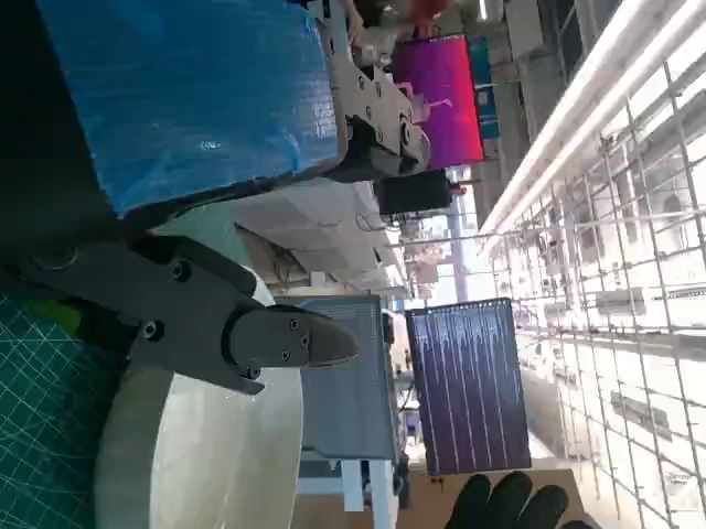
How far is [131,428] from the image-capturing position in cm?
22.2

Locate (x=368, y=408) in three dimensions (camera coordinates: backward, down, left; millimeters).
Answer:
(-1147, 375, -46)

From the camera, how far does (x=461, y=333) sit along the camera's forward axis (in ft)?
5.153

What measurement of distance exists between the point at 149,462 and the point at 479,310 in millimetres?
1474

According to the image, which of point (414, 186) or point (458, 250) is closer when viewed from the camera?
point (414, 186)

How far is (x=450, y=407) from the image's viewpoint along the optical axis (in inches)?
61.77

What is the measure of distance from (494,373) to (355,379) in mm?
645

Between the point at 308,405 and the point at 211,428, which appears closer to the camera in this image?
the point at 211,428

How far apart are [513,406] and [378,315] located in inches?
28.80

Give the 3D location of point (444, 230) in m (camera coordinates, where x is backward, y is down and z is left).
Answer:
(-5.399, -0.454, -1.151)

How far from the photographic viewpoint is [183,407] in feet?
1.047

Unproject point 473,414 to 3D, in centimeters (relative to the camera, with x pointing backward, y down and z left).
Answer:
(-156.0, 53.5, -44.2)

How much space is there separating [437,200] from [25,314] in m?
2.248

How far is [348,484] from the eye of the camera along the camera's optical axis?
4.263ft

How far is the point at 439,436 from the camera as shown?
1569mm

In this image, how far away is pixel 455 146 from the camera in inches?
89.01

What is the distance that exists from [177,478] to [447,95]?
2.329m

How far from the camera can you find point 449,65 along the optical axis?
89.92 inches

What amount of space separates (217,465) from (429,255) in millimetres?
5221

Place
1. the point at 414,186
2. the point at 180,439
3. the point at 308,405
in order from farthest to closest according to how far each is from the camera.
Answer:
the point at 414,186, the point at 308,405, the point at 180,439

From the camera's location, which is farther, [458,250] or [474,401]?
[458,250]

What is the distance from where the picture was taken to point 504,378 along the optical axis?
5.085ft

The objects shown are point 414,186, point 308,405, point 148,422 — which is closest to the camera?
point 148,422
